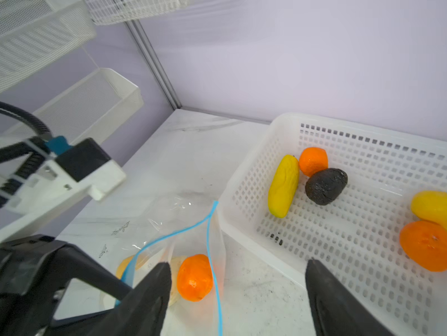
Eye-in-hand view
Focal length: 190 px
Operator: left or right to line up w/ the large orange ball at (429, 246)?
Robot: right
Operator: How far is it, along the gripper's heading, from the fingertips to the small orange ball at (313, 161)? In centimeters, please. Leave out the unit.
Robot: 26.7
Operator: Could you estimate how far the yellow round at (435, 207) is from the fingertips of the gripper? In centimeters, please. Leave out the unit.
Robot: 34.4
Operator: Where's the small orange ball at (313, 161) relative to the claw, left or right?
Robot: right
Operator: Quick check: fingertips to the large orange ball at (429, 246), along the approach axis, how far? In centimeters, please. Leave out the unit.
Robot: 11.4
